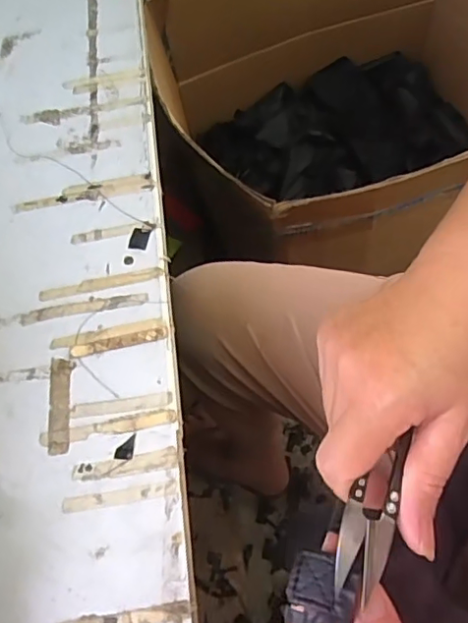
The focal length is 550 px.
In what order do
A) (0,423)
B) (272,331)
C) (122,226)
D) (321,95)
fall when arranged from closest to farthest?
(0,423)
(122,226)
(272,331)
(321,95)

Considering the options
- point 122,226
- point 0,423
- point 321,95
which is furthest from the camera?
point 321,95

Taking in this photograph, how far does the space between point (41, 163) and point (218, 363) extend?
0.832 feet

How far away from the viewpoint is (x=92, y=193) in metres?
0.49

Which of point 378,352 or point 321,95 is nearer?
point 378,352

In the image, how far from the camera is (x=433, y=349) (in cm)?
25.3

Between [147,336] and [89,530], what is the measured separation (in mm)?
134

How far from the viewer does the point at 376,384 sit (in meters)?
0.25

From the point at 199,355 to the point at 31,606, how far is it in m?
0.24

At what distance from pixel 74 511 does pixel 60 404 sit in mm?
73

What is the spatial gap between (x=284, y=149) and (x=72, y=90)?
647 millimetres

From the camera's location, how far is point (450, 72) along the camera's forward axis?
1.16 meters

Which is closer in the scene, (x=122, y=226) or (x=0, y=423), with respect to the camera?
(x=0, y=423)

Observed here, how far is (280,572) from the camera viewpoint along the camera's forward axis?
3.525 feet

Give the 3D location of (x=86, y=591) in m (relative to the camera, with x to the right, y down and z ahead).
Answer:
(-0.092, 0.171, 0.397)

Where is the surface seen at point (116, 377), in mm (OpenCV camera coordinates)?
(-87, 45, 440)

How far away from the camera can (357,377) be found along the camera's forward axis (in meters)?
0.26

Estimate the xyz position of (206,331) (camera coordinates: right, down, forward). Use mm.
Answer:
(-24, 14, 543)

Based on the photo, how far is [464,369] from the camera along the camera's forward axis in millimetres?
257

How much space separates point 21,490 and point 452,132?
3.672ft

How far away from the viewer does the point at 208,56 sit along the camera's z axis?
98.6cm

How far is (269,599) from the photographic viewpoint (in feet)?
3.45

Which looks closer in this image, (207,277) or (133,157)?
(133,157)
